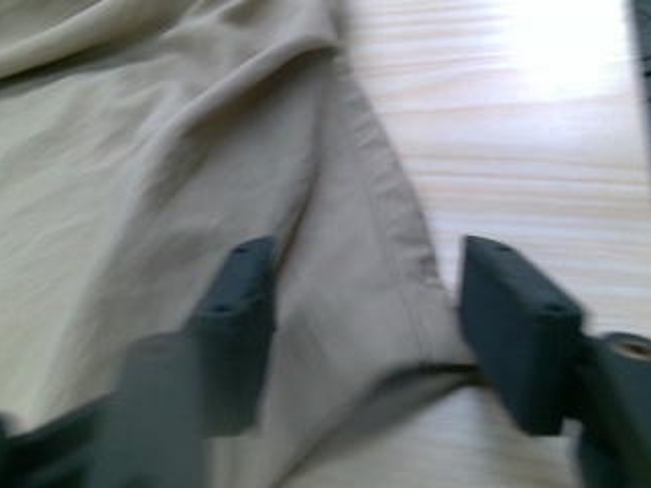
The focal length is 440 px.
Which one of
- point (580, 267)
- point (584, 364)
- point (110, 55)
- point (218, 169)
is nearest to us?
point (584, 364)

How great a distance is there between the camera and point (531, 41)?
0.154m

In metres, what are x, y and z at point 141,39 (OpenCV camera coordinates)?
(-0.086, -0.095, 0.205)

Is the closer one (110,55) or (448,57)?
(448,57)

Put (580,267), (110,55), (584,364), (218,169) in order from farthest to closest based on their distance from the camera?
(110,55), (218,169), (580,267), (584,364)

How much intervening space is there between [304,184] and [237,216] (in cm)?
2.1

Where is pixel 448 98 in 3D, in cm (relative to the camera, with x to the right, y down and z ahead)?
(4.2, -4.9, 14.9)

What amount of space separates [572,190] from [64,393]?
138 mm

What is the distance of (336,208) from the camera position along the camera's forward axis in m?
0.117

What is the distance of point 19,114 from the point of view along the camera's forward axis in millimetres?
198

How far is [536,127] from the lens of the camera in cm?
13.5

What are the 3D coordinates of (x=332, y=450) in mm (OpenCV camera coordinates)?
(1, 41, 87)

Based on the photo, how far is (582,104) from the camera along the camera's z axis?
0.135 metres

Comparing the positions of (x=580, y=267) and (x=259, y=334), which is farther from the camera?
(x=580, y=267)

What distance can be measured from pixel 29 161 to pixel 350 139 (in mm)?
135

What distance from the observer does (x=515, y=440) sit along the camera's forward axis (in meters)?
0.095

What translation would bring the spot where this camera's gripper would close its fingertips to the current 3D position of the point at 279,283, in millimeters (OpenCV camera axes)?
(-20, 3, -8)

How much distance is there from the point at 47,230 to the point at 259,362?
0.119 m

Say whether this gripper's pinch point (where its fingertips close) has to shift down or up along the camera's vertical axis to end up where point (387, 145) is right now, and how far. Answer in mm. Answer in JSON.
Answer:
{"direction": "up", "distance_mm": 38}

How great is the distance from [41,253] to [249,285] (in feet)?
0.369

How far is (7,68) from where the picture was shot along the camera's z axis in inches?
8.31

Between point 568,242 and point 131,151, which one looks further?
point 131,151

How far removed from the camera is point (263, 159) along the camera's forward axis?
13.6 centimetres

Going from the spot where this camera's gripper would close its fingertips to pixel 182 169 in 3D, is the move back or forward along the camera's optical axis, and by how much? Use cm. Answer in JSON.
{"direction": "forward", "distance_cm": 2.8}

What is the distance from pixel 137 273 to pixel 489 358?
87mm

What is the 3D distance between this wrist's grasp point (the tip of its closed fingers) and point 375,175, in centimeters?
2.8

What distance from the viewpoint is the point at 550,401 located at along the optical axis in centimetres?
6.9
